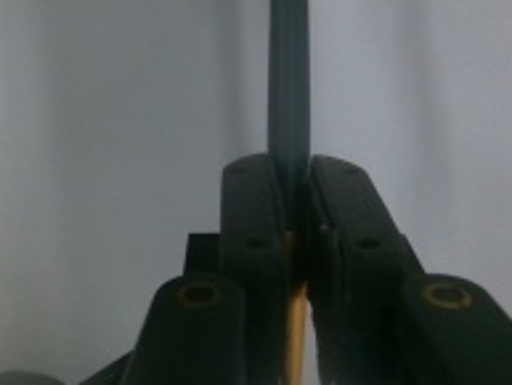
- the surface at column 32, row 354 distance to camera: 0.17 m
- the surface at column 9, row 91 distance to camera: 0.17 m
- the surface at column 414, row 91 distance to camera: 0.17 m
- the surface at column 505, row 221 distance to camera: 0.16 m
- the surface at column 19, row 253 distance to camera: 0.17 m
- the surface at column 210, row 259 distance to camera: 0.08 m
